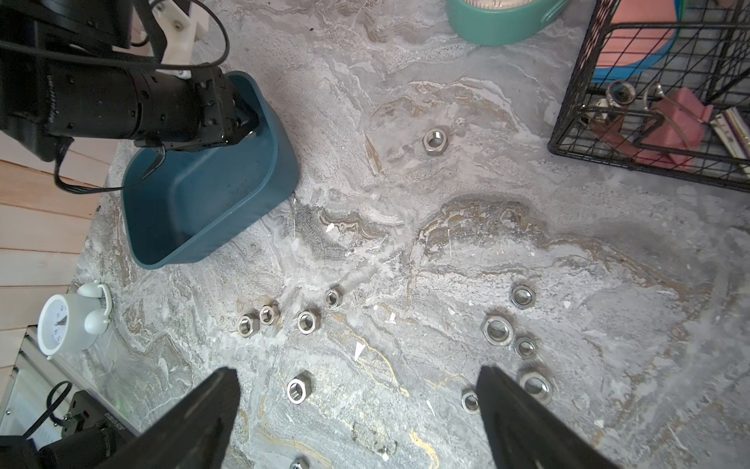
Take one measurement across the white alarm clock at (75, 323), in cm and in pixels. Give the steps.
Physical size ≈ 8.8 cm
Opposite edges: (65, 294), (85, 348)
Size in pixels = √((85 - 65)² + (348 - 294)²) = 58 px
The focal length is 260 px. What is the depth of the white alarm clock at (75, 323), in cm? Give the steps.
Depth = focal length · physical size / size in pixels = 260 · 8.8 / 58 = 39.4 cm
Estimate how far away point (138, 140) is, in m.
0.226
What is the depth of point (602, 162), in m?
0.233
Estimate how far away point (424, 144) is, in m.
0.285
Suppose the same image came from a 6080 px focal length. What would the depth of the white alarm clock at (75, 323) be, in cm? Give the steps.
Depth = focal length · physical size / size in pixels = 6080 · 8.8 / 58 = 922.5 cm
